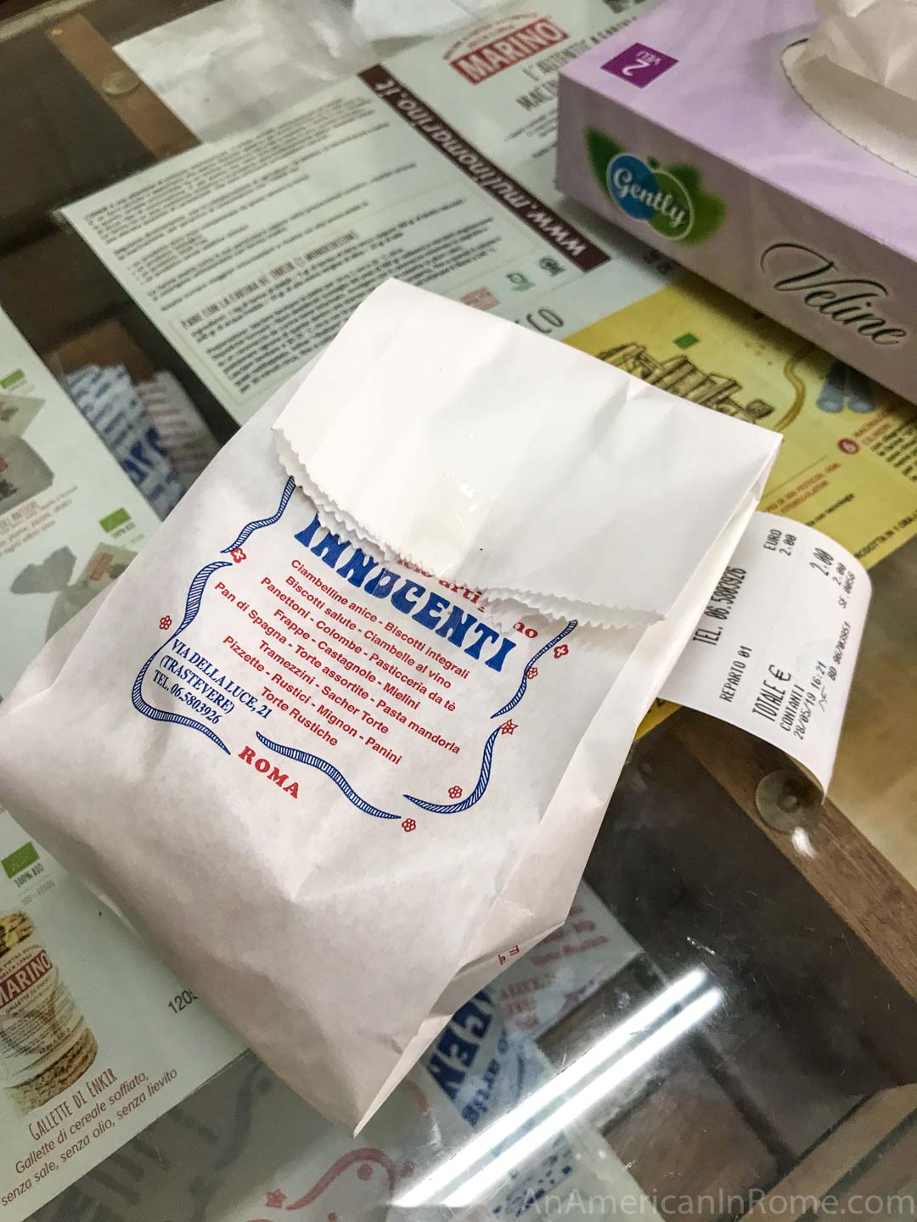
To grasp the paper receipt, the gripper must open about 5.6 cm.
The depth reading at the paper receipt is 30.4 cm.
